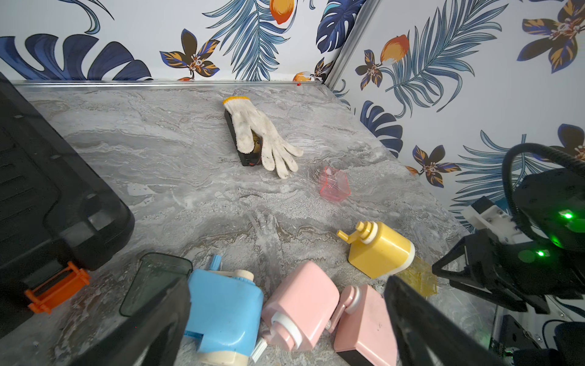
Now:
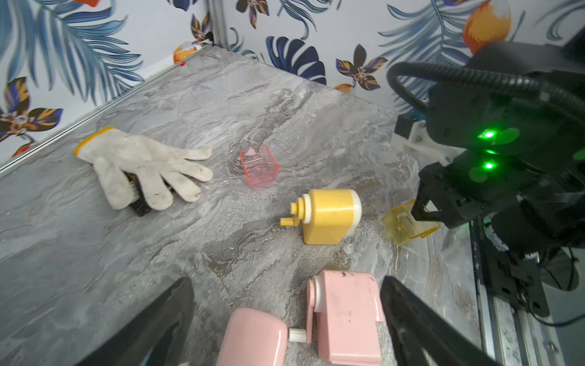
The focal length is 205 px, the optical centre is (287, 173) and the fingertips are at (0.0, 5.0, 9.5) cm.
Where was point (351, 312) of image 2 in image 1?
[381, 325]
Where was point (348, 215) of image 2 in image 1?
[401, 257]
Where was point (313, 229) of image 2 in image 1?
[367, 251]
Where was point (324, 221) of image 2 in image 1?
[382, 248]
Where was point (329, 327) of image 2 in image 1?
[362, 324]
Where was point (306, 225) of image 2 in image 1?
[360, 245]
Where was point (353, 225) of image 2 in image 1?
[399, 268]
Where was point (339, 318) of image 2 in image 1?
[371, 323]
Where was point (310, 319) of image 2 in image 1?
[339, 314]
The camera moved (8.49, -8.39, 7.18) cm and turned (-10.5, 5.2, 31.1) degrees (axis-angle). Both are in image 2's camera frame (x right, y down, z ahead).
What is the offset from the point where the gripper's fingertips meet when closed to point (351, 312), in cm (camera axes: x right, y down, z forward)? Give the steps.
Match in image 1: (381, 325)
Lens distortion: small
With the camera's turn undone = (381, 325) rotated by (10.5, -5.2, -31.1) degrees = (400, 215)
Disparity in y = 215 − 312 = -97 px
Pixels from centre = 215 − 173 = 42 px
Depth = (focal length × move down − pixels from centre × move ahead) ÷ disparity = (205 × (-8.39) − 42 × 7.18) ÷ (-97) = (-1719.95 − 301.56) ÷ (-97) = -2021.51 ÷ (-97) = 20.8 cm
Right of the camera ≈ 6.5 cm
Down from the camera ≈ 13.3 cm
From the fingertips = (right, down, depth) − fingertips = (6.5, 13.3, 20.8) − (0.0, 5.0, 9.5) = (6.5, 8.3, 11.3) cm
If I closed now, would that point be between the fingertips? no
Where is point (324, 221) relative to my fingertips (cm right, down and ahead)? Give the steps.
Match in image 1: (382, 248)
Lens distortion: small
With the camera's turn undone = (382, 248) rotated by (10.5, -5.2, -31.1) degrees = (372, 157)
Disparity in y = 157 − 221 = -64 px
Pixels from centre = 157 − 173 = -16 px
Depth = (focal length × move down − pixels from centre × move ahead) ÷ disparity = (205 × (-8.39) − (-16) × 7.18) ÷ (-64) = (-1719.95 − (-114.88)) ÷ (-64) = -1605.07 ÷ (-64) = 25.1 cm
Right of the camera ≈ 4.5 cm
Down from the camera ≈ 5.5 cm
From the fingertips = (right, down, depth) − fingertips = (4.5, 5.5, 25.1) − (0.0, 5.0, 9.5) = (4.5, 0.5, 15.6) cm
If I closed now, would that point be between the fingertips? no
